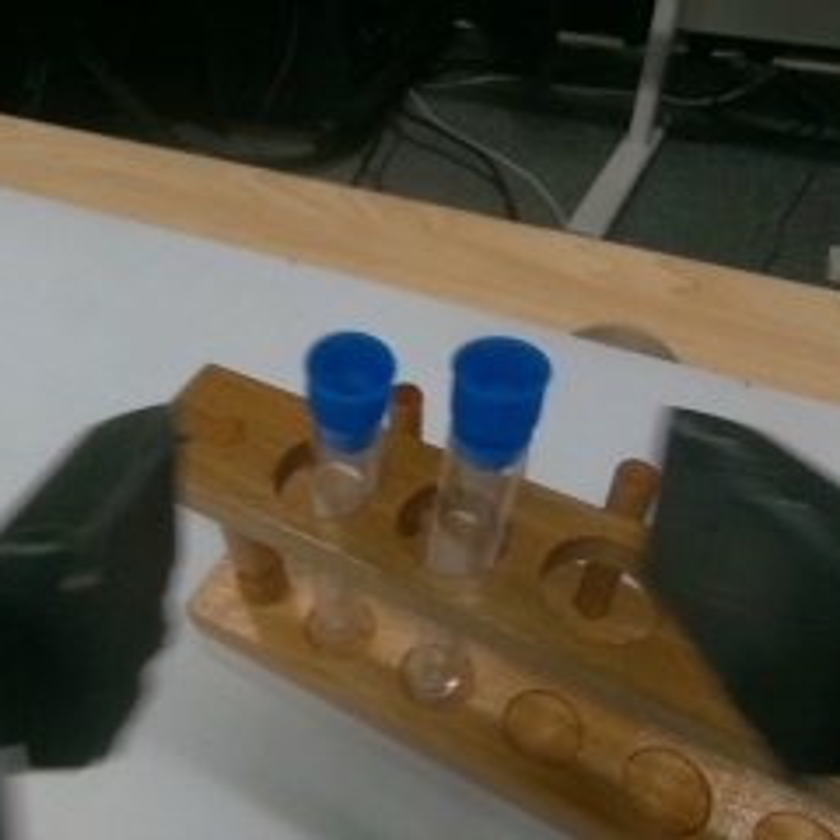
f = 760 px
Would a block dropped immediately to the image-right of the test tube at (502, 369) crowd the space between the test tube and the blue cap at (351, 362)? No.
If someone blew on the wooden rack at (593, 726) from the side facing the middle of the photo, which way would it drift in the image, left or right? Right.
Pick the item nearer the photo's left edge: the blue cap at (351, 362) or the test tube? The blue cap.
